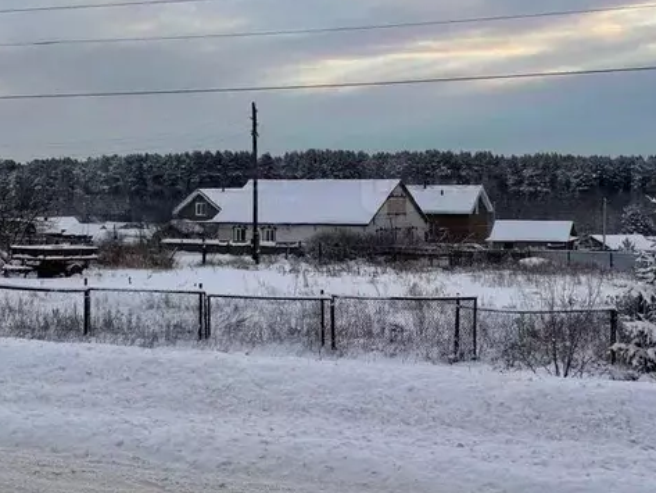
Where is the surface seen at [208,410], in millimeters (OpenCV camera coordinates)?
(-1109, 1519, 8851)

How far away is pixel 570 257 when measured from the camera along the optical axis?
187ft

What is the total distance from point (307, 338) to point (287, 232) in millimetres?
57958

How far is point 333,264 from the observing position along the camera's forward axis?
1838 inches

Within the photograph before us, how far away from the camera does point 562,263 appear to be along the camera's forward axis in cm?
5291

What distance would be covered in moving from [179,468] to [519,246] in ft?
226

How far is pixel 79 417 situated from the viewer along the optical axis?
837 cm

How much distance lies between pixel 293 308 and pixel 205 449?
1271 centimetres

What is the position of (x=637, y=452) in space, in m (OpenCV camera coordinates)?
(2.45, 1.62, 7.53)

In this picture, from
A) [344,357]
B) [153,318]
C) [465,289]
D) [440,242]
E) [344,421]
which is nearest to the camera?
[344,421]

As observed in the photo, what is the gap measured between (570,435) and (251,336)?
344 inches

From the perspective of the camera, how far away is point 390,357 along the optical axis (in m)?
14.7

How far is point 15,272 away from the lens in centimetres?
3827

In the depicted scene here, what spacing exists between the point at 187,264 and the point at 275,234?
27670 millimetres

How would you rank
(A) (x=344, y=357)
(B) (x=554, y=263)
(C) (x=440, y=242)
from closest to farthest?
(A) (x=344, y=357), (B) (x=554, y=263), (C) (x=440, y=242)

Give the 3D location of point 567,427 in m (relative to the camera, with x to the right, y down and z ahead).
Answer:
(2.05, 1.54, 8.12)

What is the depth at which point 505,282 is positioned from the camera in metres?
33.5

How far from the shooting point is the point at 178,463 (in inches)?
282

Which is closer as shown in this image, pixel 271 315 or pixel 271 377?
pixel 271 377

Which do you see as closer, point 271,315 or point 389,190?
point 271,315

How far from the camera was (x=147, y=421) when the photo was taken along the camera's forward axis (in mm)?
8248

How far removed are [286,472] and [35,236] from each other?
146 feet
